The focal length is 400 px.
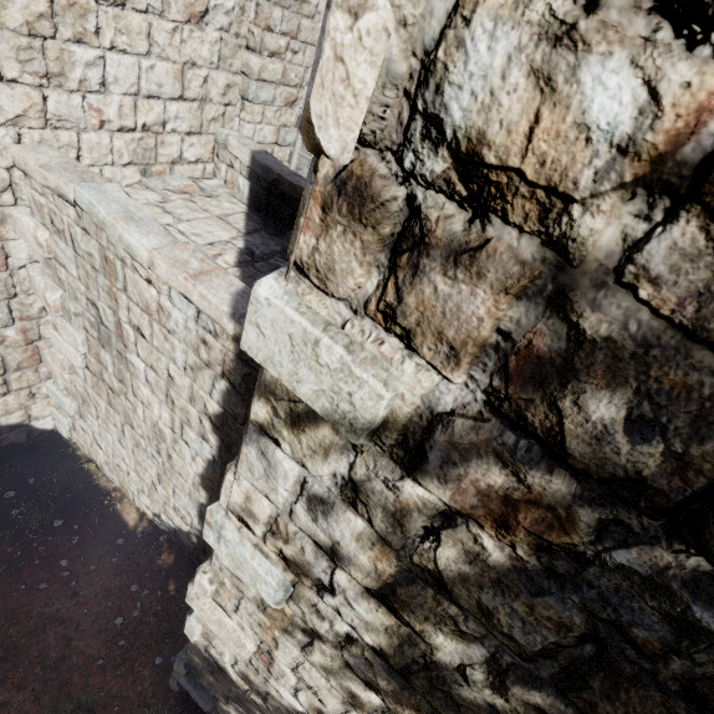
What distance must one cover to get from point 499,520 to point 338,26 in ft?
4.62

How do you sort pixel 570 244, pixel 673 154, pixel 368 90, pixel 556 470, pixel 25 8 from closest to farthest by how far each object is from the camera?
1. pixel 673 154
2. pixel 570 244
3. pixel 368 90
4. pixel 556 470
5. pixel 25 8

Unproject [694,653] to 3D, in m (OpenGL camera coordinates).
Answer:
(0.92, -0.81, -1.08)

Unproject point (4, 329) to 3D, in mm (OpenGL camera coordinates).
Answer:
(-5445, 423, -6050)

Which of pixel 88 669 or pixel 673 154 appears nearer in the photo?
pixel 673 154

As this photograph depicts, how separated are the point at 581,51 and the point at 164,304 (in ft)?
13.7

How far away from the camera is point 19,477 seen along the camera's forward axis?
7.22 m

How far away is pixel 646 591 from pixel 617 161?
1.10 metres

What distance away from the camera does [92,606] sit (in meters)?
6.13

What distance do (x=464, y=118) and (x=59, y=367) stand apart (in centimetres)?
749

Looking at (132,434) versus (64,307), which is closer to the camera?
(64,307)

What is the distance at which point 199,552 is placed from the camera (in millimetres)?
6652

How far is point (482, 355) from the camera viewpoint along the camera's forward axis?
3.52 ft

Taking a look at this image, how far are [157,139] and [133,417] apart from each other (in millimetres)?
4295

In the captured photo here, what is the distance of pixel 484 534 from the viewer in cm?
132

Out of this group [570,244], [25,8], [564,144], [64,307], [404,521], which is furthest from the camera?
[64,307]

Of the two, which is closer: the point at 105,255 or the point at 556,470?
the point at 556,470

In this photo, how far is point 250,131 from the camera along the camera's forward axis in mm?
7172

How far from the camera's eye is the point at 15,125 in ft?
15.7

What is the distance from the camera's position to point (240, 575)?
2492mm

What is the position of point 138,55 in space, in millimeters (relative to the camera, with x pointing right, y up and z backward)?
(-2907, 3998, -5354)

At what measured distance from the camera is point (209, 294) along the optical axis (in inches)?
146

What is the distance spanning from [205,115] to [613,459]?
7.70m
